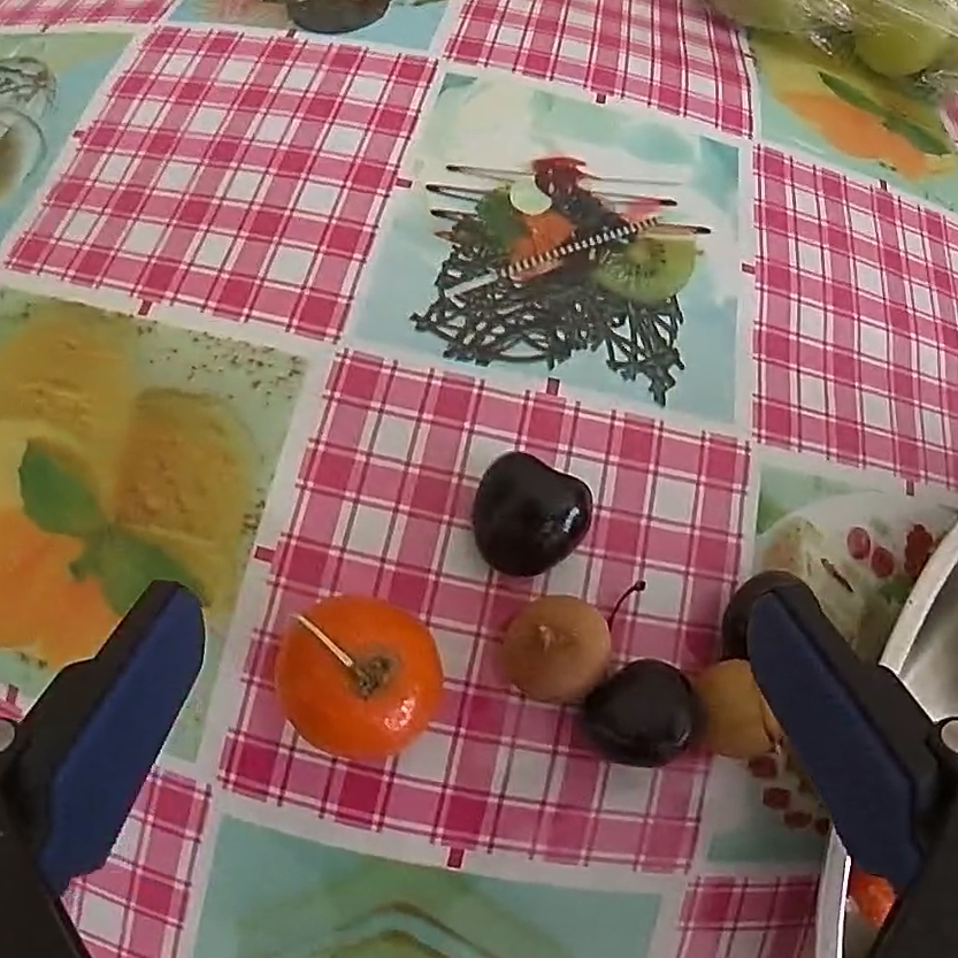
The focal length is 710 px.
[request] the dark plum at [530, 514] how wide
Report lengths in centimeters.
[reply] I'd say 2.8 cm.
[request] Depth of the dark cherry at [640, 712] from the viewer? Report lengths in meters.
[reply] I'd estimate 0.146 m.
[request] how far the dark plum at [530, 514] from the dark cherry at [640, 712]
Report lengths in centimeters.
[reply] roughly 5.4 cm
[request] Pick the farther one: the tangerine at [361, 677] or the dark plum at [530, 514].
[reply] The dark plum, it's more distant.
